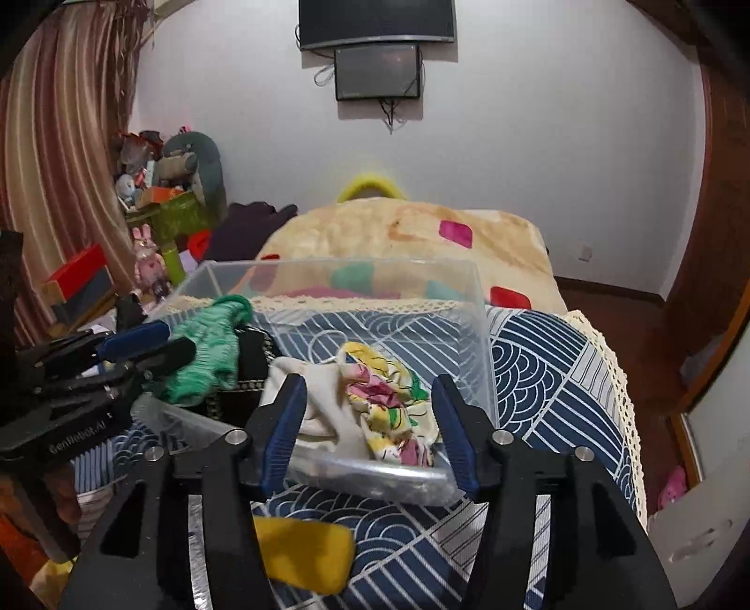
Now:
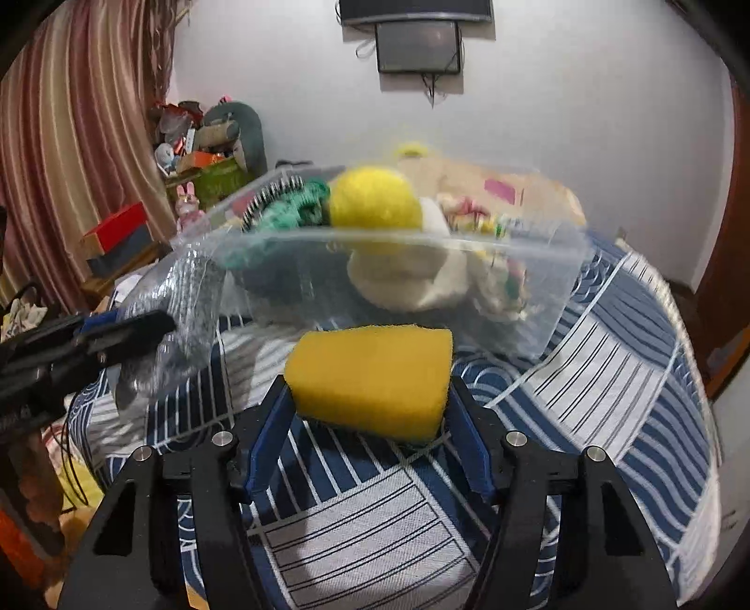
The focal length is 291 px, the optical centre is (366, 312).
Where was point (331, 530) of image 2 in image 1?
out of view
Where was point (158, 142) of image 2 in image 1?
[119, 174]
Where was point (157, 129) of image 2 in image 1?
[118, 159]
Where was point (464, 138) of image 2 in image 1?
[423, 165]
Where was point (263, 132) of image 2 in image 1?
[221, 163]
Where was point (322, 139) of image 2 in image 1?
[279, 170]
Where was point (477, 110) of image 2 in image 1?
[437, 136]
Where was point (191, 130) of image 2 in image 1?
[151, 162]
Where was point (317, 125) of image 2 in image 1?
[274, 156]
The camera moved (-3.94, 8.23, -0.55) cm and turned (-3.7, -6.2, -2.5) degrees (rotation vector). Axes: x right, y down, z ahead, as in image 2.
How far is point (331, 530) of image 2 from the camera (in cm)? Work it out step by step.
In image 1: out of view, so can't triangulate
Depth ≈ 9.6 cm
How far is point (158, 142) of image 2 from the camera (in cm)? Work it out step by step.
In image 1: (119, 174)
Lens distortion: too large to triangulate
Depth ≈ 130.8 cm
